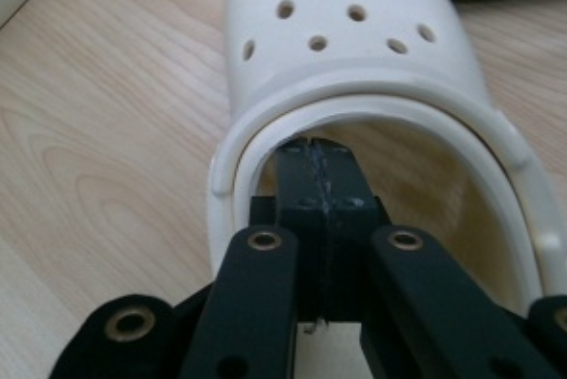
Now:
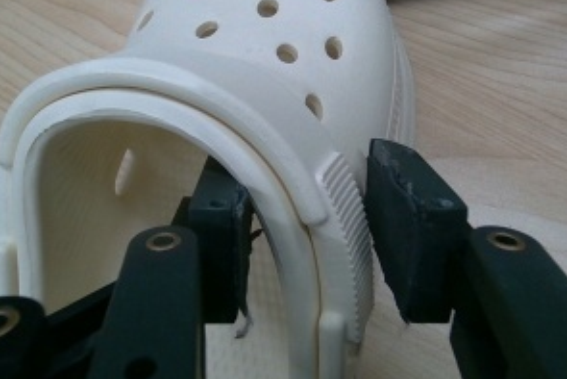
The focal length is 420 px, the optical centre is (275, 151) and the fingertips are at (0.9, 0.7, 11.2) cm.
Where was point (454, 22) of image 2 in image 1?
[506, 37]
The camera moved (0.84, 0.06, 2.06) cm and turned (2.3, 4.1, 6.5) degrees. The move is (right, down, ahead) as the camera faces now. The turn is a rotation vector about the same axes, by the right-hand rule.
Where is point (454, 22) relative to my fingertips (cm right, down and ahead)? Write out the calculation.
In image 1: (506, 37)
Lens distortion: small
Corrected for the turn = (506, 37) rotated by (-2.3, -4.1, -6.5) degrees = (454, 36)
Disparity in y = 36 − 22 = 14 px
Pixels from centre = 36 − 151 = -115 px
Depth = (focal length × move down − pixels from centre × move ahead) ÷ disparity = (420 × 0.06 − (-115) × 2.06) ÷ 14 = (25.2 − (-236.9)) ÷ 14 = 262.1 ÷ 14 = 18.7 cm
Right of the camera = (x − centre x) × depth ÷ focal length = (454 − 275) × 18.7 ÷ 420 = 8.0 cm
Down from the camera = (y − centre y) × depth ÷ focal length = (22 − 151) × 18.7 ÷ 420 = -5.7 cm
Offset = (right, down, depth) − fingertips = (8.0, -5.7, 18.7) − (0.9, 0.7, 11.2) = (7.1, -6.4, 7.5) cm
Between the fingers? no
